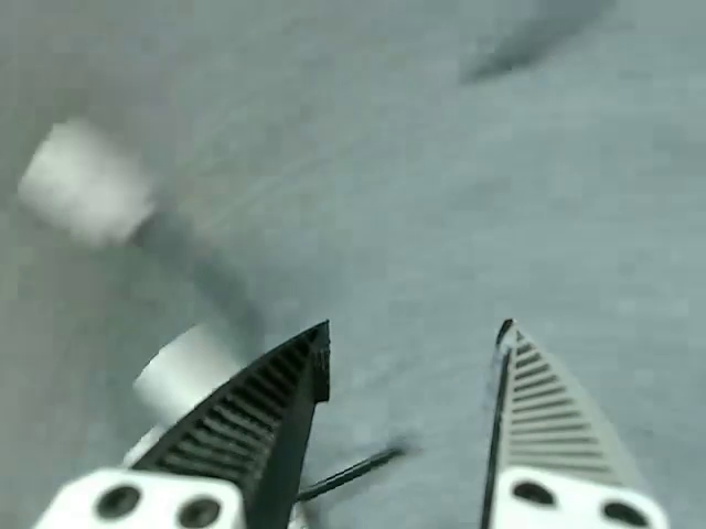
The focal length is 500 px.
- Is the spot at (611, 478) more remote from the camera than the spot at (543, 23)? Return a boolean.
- False
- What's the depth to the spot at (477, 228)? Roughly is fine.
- 8 in
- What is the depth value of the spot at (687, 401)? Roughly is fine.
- 7 in
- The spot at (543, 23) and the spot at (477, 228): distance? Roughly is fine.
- 3 in
